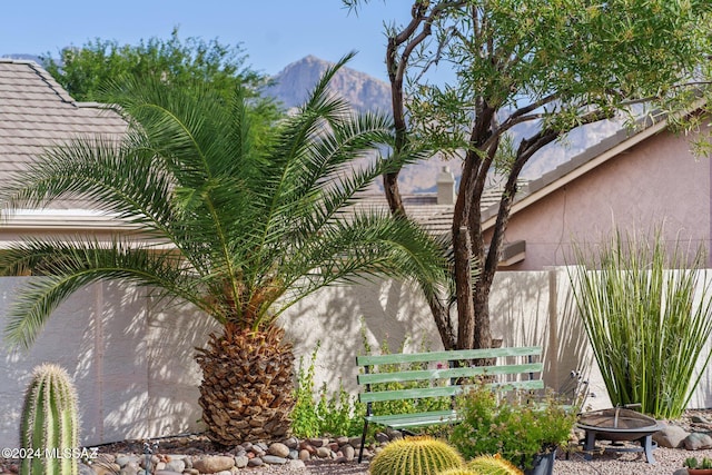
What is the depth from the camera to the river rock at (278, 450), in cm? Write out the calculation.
Edge pixels: (268, 447), (289, 452)
Actual size across the line of sight ~ 21.2 cm
Size in pixels = sqrt((289 - 268)**2 + (452 - 447)**2) = 22 px
Focal length ~ 1030 px
Depth = focal length * actual size / size in pixels = 1030 * 21.2 / 22 = 992.5 cm
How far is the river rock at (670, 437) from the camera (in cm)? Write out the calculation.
Edge pixels: (653, 435), (688, 434)
Actual size across the line of sight ~ 36.0 cm
Size in pixels = sqrt((688 - 653)**2 + (435 - 434)**2) = 35 px
Depth = focal length * actual size / size in pixels = 1030 * 36.0 / 35 = 1059.4 cm
